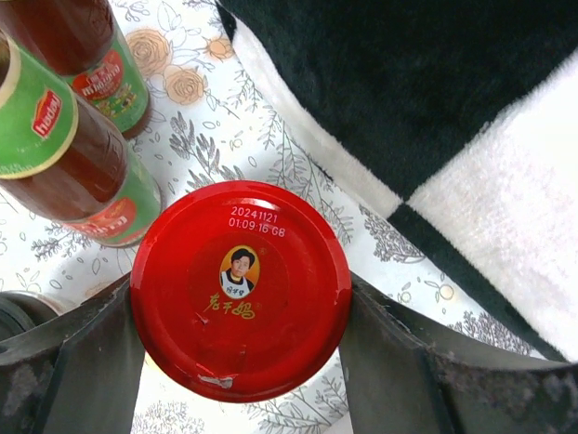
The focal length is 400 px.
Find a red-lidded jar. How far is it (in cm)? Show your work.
Position in the image: (242, 271)
Edge pixels: (240, 181), (240, 401)
Apparent span = 401 - 181 = 220 px
Actual span ≈ 6.4 cm
Distance = focal length × actual span / apparent span = 400 × 6.4 / 220 = 11.6 cm
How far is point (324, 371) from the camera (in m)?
0.241
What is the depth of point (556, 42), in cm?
10.5
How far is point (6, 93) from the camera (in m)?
0.108
